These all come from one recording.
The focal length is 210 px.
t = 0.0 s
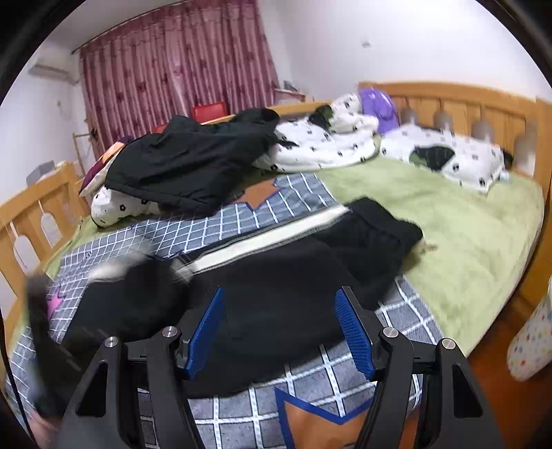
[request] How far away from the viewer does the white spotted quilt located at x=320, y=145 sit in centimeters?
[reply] 84.3 cm
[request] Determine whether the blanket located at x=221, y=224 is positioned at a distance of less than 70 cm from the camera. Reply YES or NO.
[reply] YES
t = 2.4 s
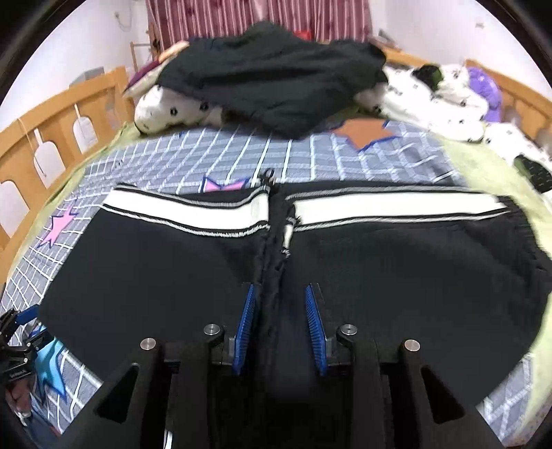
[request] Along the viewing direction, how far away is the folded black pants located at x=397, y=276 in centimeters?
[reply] 15.5 cm
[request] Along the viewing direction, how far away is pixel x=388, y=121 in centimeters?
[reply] 39.3 cm
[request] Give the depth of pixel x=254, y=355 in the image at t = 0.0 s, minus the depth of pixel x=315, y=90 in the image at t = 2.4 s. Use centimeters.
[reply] -15.0 cm
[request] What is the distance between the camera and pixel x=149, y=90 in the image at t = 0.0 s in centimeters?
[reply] 161.5 cm
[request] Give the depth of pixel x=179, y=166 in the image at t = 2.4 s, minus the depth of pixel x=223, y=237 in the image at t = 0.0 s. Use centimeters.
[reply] -8.4 cm
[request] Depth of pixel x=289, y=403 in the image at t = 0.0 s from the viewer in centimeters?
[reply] 16.0 cm
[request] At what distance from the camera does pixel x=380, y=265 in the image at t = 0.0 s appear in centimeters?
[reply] 24.4 cm
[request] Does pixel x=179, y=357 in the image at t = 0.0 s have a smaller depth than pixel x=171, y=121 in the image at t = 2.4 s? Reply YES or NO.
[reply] YES
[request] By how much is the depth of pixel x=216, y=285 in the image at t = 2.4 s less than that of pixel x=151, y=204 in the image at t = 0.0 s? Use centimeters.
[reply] 48.3 cm
